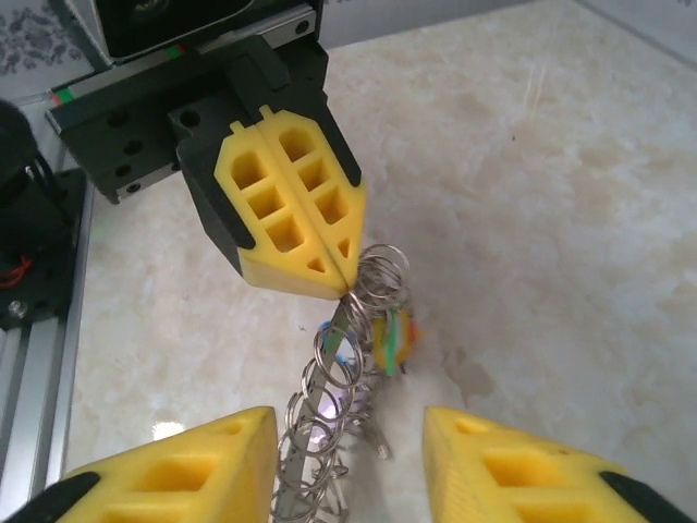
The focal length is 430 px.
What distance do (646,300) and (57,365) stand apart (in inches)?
18.01

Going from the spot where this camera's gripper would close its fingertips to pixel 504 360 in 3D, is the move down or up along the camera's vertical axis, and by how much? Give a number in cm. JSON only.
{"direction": "down", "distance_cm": 3.1}

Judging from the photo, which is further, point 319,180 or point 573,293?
point 573,293

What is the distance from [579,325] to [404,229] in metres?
0.161

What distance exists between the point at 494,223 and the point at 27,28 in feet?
2.054

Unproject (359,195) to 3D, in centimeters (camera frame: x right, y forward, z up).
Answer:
(0.4, 14.8, 2.4)

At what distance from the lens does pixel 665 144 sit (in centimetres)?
42.8

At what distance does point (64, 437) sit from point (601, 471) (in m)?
0.342

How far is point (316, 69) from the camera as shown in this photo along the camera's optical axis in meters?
0.175

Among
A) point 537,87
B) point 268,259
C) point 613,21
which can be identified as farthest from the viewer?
point 613,21

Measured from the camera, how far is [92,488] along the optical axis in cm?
6.2

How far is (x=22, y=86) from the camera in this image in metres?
0.588

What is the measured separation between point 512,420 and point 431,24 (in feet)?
1.950

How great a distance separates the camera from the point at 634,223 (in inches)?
14.51

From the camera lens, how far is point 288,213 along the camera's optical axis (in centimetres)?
13.8

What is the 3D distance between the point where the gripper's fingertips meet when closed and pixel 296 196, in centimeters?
7.6

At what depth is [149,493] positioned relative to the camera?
61 mm

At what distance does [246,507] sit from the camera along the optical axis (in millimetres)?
72

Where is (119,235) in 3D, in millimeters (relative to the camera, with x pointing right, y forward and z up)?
(-223, 414, 29)

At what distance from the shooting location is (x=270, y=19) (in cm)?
15.0

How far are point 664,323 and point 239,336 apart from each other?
318 mm

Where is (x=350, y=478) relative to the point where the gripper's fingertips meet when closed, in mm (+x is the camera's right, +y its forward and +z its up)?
(0, 171, -96)

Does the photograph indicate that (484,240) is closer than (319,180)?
No

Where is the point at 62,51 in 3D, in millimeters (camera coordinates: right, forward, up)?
(-388, 574, 291)

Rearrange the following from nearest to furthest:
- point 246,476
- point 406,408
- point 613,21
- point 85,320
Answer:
point 246,476, point 406,408, point 85,320, point 613,21

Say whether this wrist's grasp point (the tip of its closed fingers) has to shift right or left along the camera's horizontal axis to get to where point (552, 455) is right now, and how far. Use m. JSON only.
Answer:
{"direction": "right", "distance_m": 0.032}

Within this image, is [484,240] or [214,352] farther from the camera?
[484,240]
